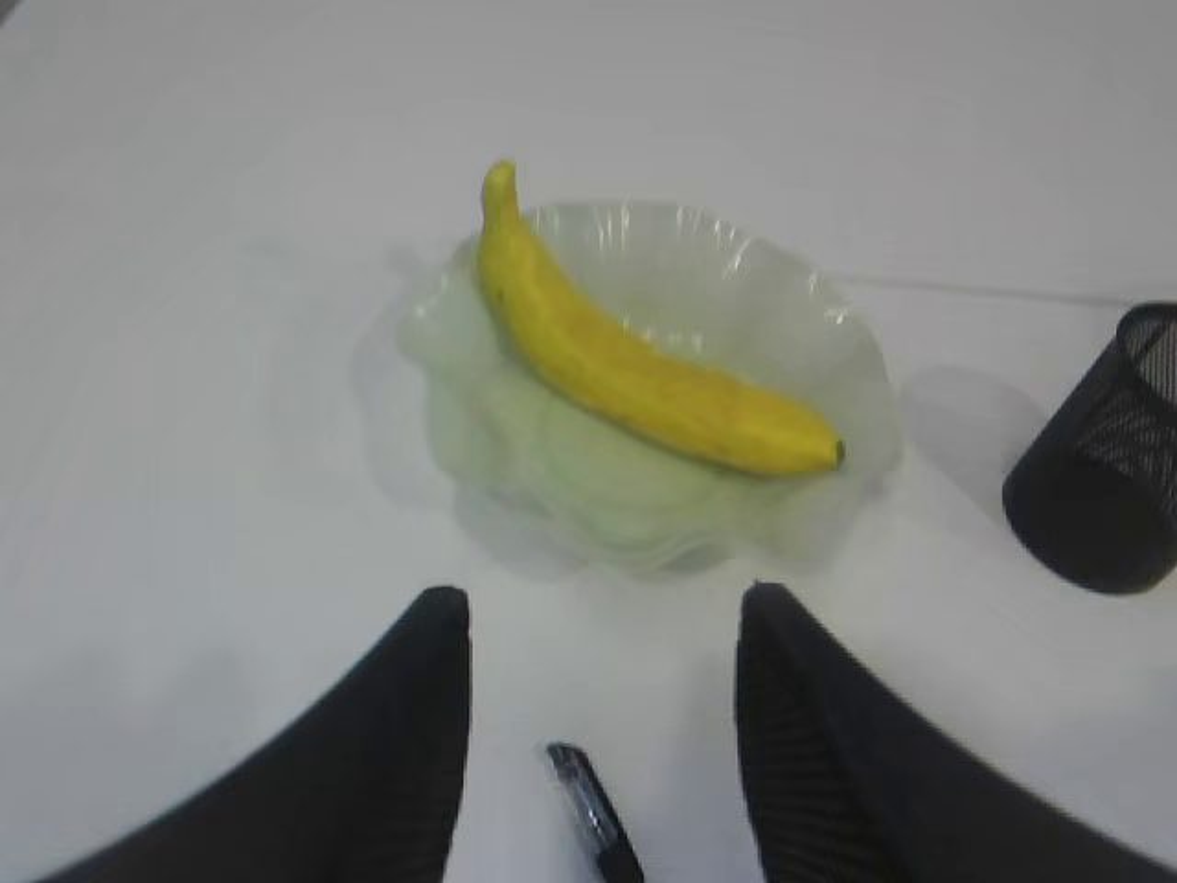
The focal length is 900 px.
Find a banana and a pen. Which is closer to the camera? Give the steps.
Banana: pixel (701, 412), depth: about 41.0 cm
Pen: pixel (598, 823), depth: about 31.1 cm
Depths: 31.1 < 41.0
Closer to the camera: pen
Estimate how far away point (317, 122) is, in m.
0.58
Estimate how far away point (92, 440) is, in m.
0.40
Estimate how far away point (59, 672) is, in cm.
32.7
